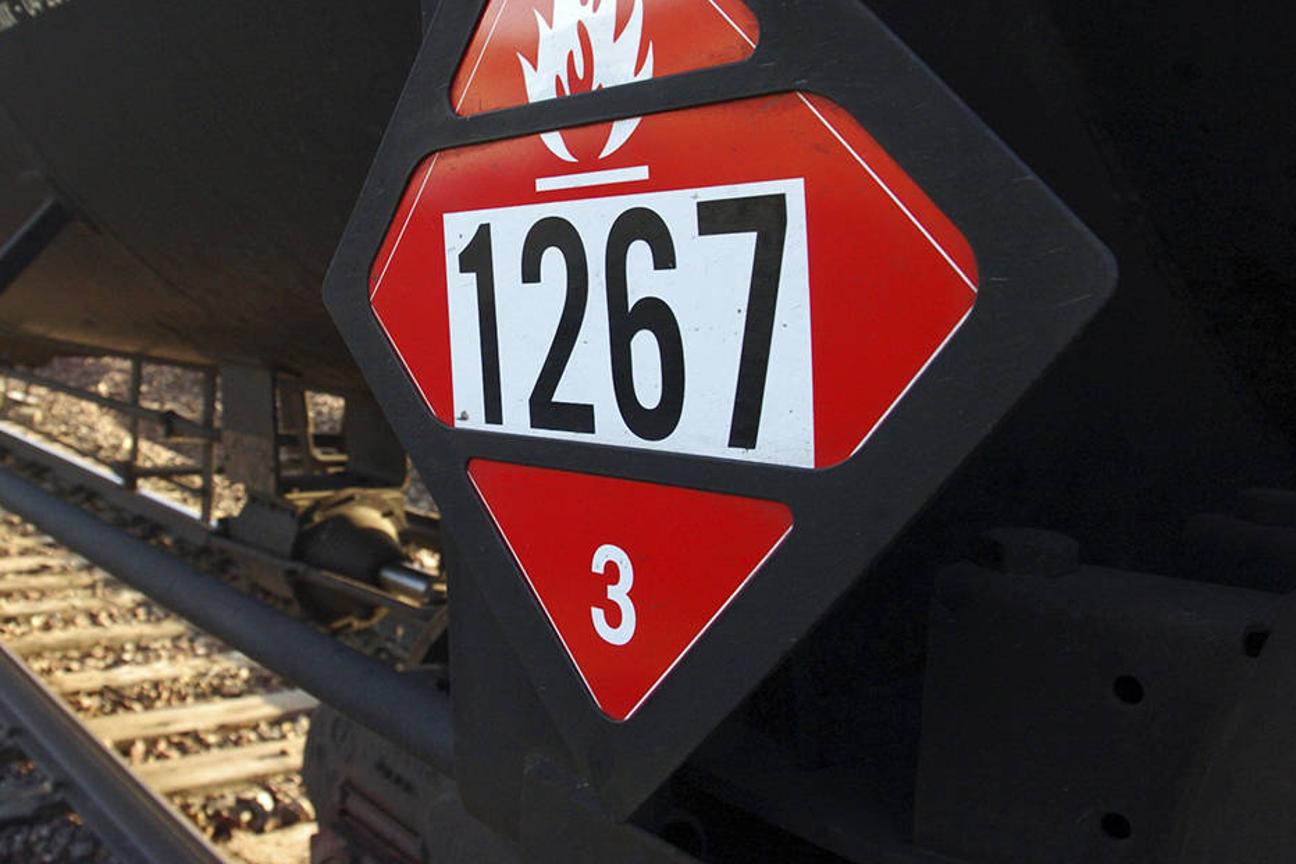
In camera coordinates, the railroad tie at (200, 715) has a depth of 16.2 ft.
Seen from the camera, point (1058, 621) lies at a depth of 5.6 ft.
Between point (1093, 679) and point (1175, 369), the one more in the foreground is point (1093, 679).
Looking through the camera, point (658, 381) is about 5.4 ft away.
